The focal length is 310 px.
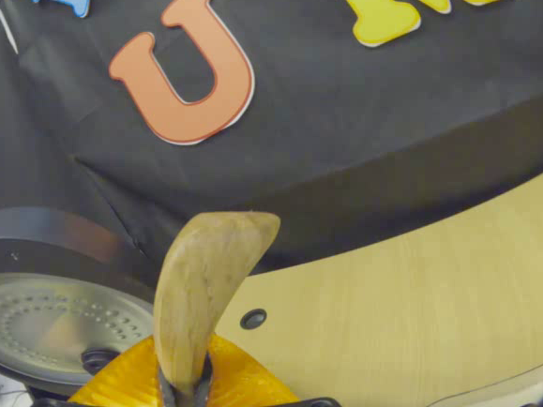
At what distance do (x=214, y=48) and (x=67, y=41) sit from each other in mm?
440

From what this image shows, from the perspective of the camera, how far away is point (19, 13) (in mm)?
530

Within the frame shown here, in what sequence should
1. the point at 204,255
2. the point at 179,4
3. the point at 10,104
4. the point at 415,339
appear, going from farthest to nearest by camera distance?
the point at 10,104, the point at 179,4, the point at 415,339, the point at 204,255

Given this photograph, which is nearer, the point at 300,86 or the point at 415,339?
the point at 415,339

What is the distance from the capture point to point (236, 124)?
578mm

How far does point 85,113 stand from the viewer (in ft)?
2.162

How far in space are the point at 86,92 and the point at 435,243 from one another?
858 millimetres

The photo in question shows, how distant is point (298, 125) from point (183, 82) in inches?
9.76

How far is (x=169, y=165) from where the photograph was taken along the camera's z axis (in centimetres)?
67.7

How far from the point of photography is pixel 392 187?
0.557 metres

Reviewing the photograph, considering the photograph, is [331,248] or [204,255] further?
[331,248]

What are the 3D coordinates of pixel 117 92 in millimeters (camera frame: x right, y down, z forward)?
(-337, -304, 612)

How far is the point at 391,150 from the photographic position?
511 mm

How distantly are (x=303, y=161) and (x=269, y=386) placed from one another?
0.518 meters

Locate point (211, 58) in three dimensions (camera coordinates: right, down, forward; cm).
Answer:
(-9.3, -30.9, 51.5)

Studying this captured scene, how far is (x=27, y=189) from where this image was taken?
24.18 inches

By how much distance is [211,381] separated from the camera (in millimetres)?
88

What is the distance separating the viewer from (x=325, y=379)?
0.352 meters

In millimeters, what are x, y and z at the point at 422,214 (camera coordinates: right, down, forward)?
(311, 19, 571)

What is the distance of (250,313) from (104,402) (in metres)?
0.520

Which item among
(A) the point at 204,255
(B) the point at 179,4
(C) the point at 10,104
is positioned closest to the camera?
(A) the point at 204,255

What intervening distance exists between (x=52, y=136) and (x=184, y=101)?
0.425 m

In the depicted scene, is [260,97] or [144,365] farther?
[260,97]
